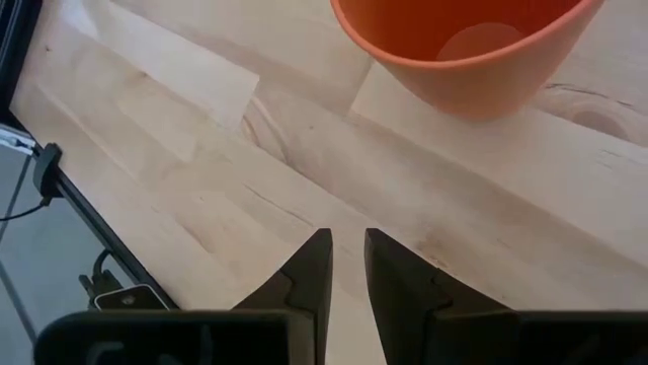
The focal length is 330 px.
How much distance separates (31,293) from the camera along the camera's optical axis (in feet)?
6.839

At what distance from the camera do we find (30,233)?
2.148m

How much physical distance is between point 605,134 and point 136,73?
369 mm

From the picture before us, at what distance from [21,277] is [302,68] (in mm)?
2864

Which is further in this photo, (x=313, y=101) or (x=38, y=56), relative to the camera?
(x=38, y=56)

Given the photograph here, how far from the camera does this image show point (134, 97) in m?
0.321

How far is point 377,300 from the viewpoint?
9.0 cm

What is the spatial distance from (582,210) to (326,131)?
142mm

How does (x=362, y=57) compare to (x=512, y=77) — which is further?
(x=362, y=57)

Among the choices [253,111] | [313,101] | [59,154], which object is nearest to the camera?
[313,101]

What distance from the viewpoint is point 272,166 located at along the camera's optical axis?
23.4 cm

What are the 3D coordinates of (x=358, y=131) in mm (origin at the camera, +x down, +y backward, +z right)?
(-33, -205, 25)

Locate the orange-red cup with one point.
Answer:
(466,51)

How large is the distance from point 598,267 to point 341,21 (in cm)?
15.4

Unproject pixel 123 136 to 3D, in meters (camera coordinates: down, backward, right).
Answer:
(-0.048, -0.325, -0.197)

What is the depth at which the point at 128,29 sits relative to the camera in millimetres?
336

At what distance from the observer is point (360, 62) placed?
20.8 cm

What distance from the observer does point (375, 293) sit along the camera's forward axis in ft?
0.301
